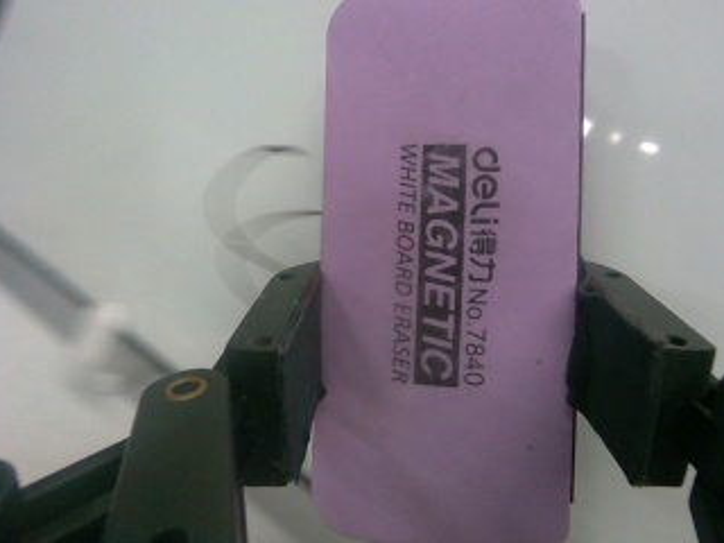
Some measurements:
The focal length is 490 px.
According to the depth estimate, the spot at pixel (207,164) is 15.6cm from the camera.
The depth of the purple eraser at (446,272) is 8.4cm.
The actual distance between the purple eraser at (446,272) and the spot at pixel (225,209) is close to 9.0cm.
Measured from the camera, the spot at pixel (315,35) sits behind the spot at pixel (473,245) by 6.0cm.
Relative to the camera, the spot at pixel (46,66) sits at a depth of 19.0cm.
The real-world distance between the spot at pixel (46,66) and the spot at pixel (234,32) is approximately 8.5cm.
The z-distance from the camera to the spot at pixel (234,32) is 15.5cm.
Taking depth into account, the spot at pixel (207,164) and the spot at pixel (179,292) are 4.1cm apart.
